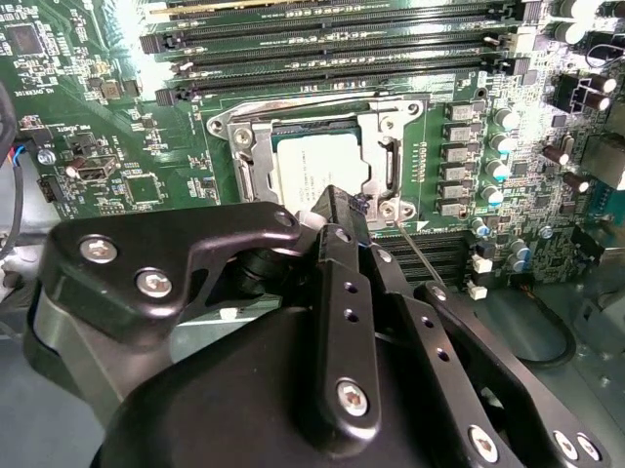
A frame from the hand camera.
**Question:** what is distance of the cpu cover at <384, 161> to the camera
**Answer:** 19.0 centimeters

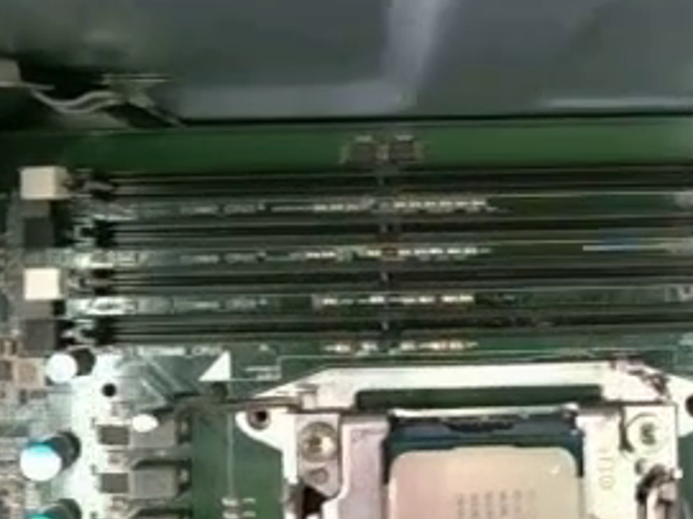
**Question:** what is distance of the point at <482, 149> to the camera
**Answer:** 21.8 centimeters

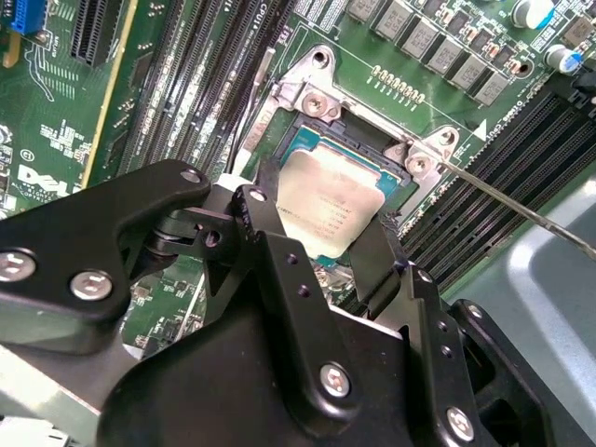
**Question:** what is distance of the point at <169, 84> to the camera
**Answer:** 12.7 centimeters

